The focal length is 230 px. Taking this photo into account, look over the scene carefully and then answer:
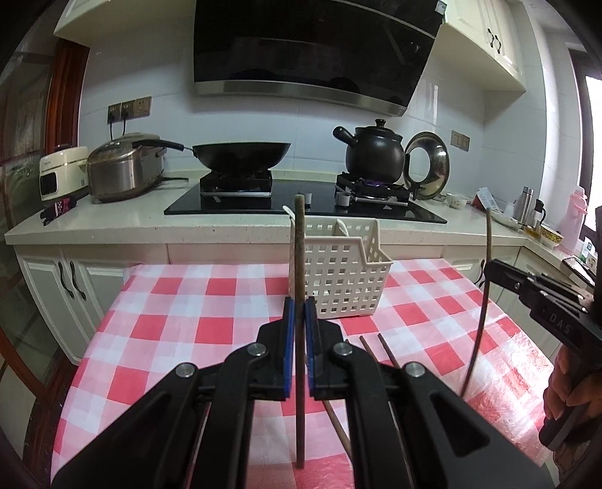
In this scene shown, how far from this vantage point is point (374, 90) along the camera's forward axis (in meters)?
0.77

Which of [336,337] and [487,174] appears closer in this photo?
[336,337]

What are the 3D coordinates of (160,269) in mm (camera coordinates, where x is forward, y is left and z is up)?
(441, 304, -48)

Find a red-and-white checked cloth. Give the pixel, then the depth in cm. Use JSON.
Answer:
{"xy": [181, 331], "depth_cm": 30.1}

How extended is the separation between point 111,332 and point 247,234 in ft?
1.05

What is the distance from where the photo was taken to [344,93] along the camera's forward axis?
784 mm

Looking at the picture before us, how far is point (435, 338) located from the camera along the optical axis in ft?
1.05

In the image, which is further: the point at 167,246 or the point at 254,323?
the point at 167,246

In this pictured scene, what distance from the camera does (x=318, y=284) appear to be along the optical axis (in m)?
0.32

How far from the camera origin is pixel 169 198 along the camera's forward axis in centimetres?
61.1

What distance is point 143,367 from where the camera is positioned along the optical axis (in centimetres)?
22.6

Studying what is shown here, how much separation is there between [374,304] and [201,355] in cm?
27.7

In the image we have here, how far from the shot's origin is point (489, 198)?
967 mm

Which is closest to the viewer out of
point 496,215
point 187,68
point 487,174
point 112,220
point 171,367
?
point 171,367

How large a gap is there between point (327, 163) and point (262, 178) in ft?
1.56

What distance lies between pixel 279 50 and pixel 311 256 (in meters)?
0.79

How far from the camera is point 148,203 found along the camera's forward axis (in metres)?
0.56

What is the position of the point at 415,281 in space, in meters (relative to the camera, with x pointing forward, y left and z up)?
(0.481, -0.264, -0.078)

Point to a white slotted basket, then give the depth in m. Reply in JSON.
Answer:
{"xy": [341, 278], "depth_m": 0.324}
